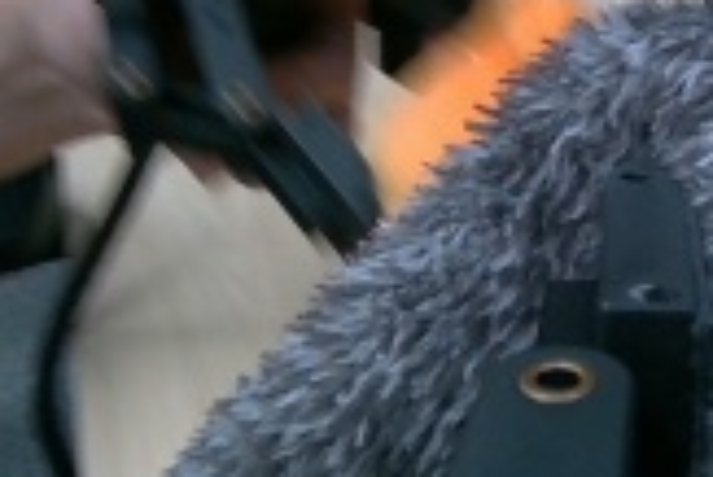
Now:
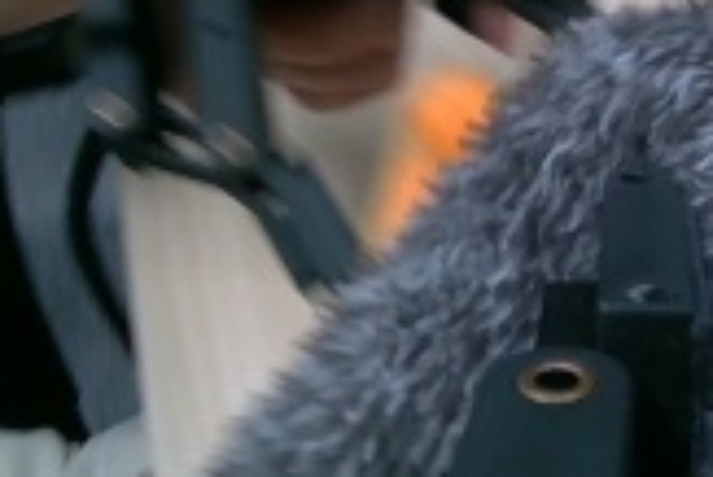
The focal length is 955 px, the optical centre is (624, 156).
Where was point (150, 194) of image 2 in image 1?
[104, 383]
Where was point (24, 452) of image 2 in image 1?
out of view
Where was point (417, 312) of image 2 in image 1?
moved
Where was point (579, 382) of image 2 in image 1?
on the gripper
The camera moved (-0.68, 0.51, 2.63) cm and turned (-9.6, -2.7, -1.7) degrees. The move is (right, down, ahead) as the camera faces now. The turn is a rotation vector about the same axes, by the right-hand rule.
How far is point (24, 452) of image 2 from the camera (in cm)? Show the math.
Match in image 1: out of view, so can't triangulate
Estimated depth ~ 37.7 cm
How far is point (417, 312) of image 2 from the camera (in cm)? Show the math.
Match in image 1: it moved, so can't triangulate
Estimated depth ~ 8.7 cm
